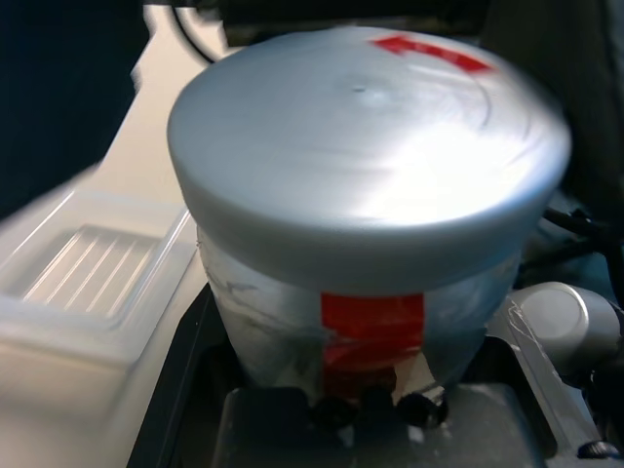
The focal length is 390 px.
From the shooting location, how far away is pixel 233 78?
0.071 m

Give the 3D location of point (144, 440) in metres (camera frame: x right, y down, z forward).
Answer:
(-0.029, 0.035, 0.066)

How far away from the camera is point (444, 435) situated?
0.057 meters

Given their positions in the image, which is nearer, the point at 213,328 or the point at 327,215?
the point at 327,215

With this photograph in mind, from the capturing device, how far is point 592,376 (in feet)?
1.143

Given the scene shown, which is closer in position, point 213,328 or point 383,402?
point 383,402

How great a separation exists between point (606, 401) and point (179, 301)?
364 mm

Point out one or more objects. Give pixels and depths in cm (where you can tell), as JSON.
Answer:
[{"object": "clear whitish box", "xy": [93, 279]}, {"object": "silver-grey bottle", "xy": [361, 184], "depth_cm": 5.4}]

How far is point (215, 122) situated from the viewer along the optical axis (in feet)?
0.204

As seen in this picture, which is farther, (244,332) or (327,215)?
(244,332)

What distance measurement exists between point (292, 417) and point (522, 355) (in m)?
0.048

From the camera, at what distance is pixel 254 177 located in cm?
5.4

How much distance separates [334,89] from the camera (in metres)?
0.068

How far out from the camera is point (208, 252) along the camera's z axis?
6.6cm

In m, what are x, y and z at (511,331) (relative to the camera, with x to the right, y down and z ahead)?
(0.041, 0.020, 0.080)

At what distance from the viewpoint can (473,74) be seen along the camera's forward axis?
69mm

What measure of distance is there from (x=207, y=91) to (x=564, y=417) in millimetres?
86
